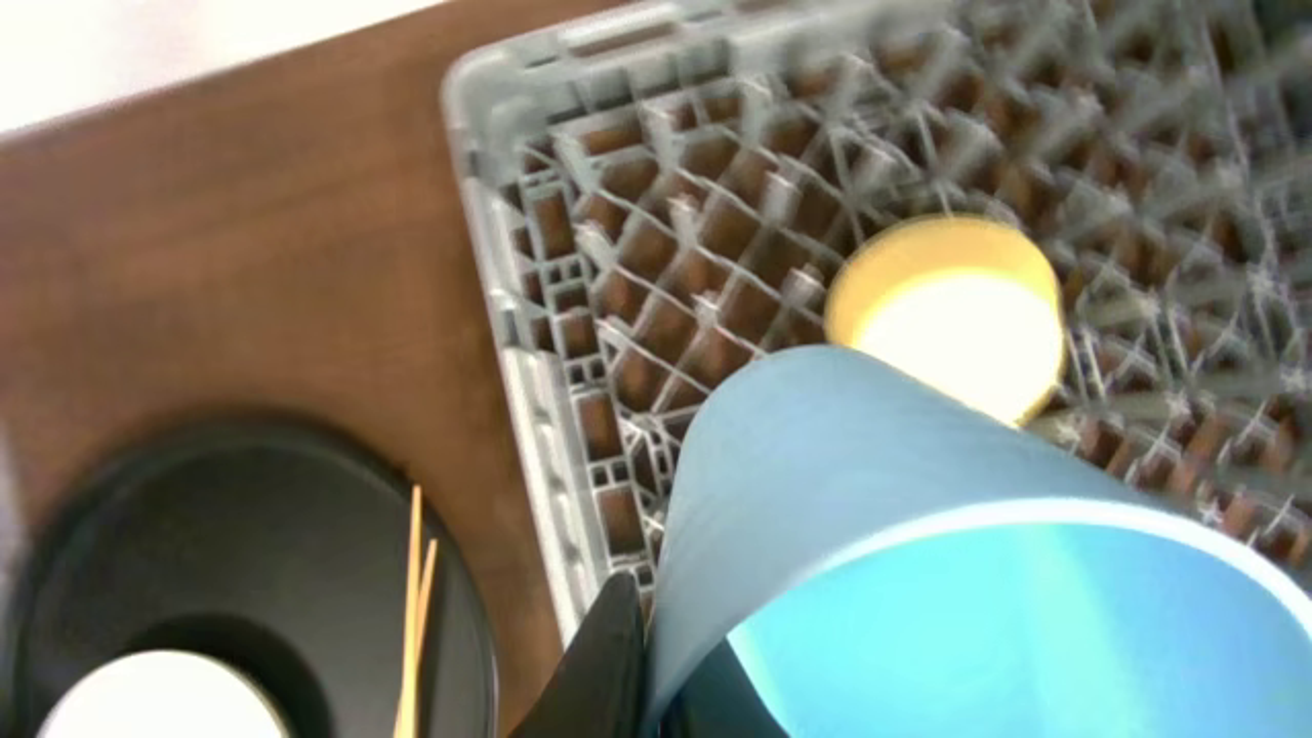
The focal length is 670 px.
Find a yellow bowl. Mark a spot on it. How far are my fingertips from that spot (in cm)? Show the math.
Where the fingertips would meet: at (648, 611), depth ≈ 9.5 cm
Yellow bowl: at (946, 296), depth ≈ 31.7 cm
Forward = object depth - fingertip depth = 31.7 - 9.5 = 22.2 cm
Right of the fingertips ≈ 14.1 cm
Down from the fingertips ≈ -6.9 cm
Distance = √(forward² + right² + down²) = √(22.2² + 14.1² + (-6.9)²) = 27.2 cm
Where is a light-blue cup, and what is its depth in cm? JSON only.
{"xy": [950, 591], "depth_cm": 12.7}
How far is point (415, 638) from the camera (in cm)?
44.1
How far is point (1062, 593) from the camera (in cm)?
11.2
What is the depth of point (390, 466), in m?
0.46
